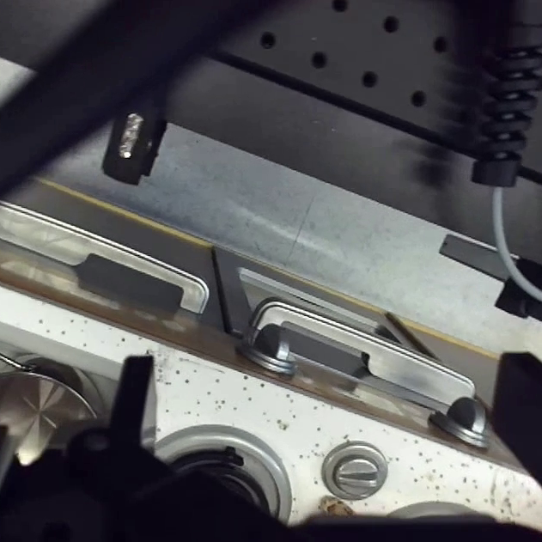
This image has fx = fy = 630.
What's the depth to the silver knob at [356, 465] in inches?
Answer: 20.7
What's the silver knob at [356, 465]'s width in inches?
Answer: 2.1
